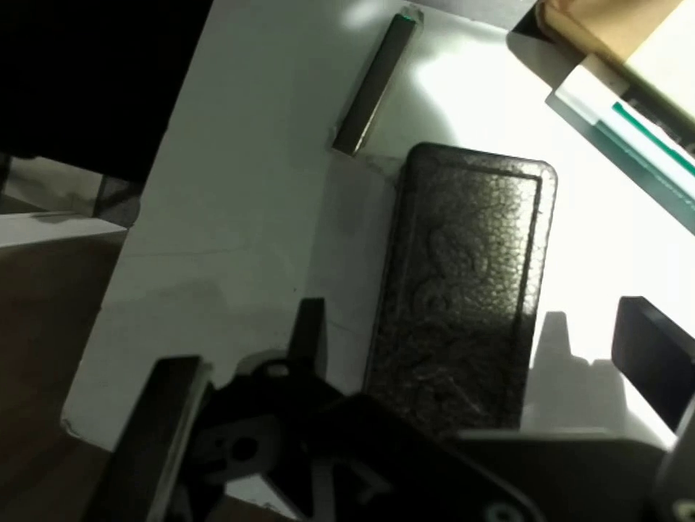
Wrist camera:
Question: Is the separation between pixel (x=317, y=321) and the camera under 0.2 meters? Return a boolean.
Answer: true

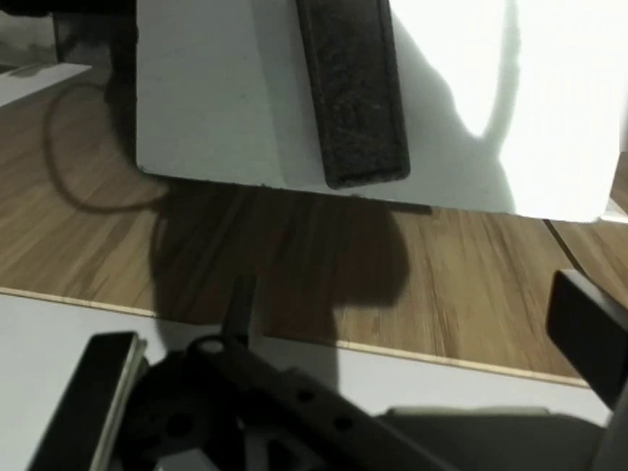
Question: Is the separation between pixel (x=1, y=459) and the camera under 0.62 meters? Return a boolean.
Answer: true

